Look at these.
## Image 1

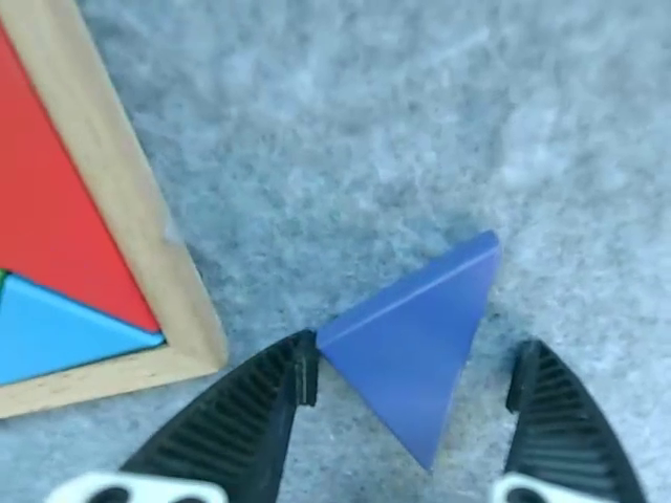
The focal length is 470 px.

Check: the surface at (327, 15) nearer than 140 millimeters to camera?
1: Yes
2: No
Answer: 1: Yes
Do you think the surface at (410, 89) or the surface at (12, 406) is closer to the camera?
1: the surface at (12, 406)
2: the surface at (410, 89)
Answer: 2: the surface at (410, 89)
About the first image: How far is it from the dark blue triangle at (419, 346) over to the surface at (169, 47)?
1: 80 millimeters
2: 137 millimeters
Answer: 1: 80 millimeters
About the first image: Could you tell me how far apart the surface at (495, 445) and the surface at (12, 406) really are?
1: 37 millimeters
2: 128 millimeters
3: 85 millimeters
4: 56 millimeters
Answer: 2: 128 millimeters
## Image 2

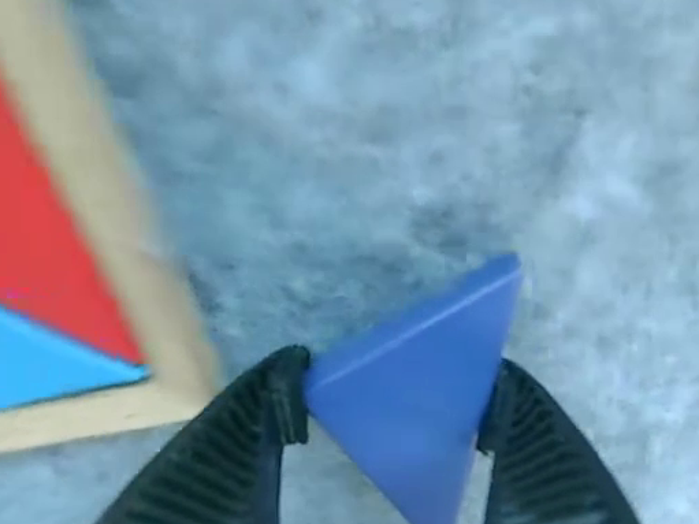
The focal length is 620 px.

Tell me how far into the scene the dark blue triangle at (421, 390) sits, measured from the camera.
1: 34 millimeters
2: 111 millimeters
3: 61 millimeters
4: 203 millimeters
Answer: 2: 111 millimeters
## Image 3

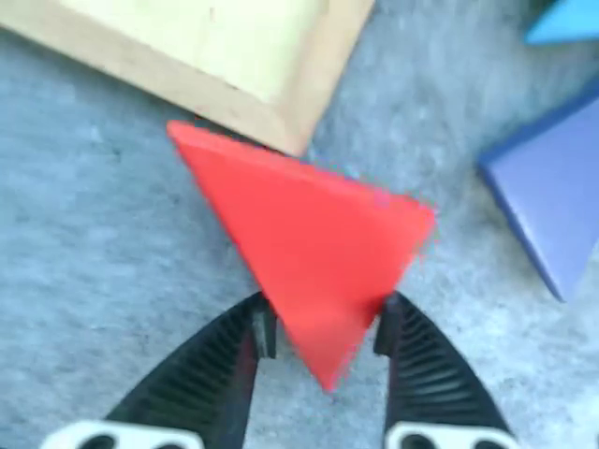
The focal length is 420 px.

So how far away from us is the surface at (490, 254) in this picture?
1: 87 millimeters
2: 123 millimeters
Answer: 2: 123 millimeters
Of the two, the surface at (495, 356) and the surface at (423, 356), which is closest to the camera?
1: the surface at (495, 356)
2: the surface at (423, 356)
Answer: 2: the surface at (423, 356)
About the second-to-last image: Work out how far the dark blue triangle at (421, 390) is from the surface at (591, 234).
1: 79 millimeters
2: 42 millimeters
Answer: 2: 42 millimeters
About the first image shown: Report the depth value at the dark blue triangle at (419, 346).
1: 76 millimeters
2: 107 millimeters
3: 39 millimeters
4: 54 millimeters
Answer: 2: 107 millimeters
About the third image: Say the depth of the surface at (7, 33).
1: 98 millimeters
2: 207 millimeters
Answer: 1: 98 millimeters
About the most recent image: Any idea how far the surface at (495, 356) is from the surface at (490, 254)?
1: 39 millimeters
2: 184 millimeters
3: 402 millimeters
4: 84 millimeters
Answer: 1: 39 millimeters
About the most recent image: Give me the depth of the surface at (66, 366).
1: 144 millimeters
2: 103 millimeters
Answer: 1: 144 millimeters
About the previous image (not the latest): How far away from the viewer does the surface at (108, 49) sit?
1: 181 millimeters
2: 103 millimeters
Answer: 2: 103 millimeters
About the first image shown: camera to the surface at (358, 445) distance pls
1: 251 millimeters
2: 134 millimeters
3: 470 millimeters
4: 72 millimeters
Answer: 2: 134 millimeters
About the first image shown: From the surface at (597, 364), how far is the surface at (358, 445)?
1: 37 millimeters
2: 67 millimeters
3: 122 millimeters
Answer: 2: 67 millimeters
